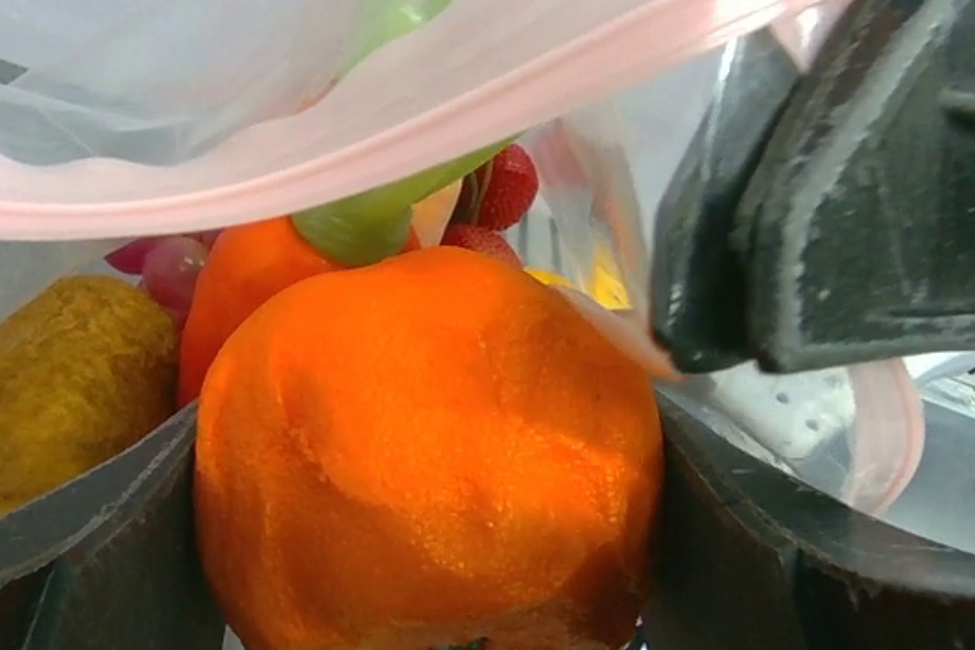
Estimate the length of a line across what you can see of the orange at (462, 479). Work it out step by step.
Actual span ~ 6.3 cm
Edge pixels: (196, 512), (662, 456)
Apparent span = sqrt((662 - 196)**2 + (512 - 456)**2) = 469 px
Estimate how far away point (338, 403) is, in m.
0.097
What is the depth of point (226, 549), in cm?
10.3
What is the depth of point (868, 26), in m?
0.070
